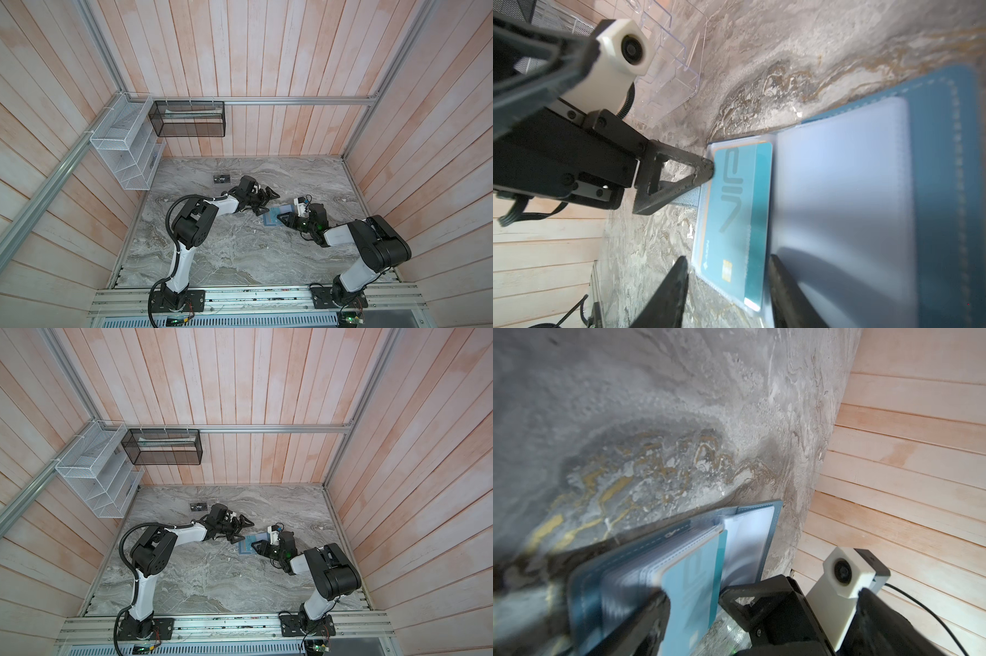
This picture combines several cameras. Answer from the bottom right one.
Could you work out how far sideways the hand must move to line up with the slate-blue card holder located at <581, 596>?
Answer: 6.9cm left.
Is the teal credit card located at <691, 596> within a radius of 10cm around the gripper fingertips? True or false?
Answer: True.
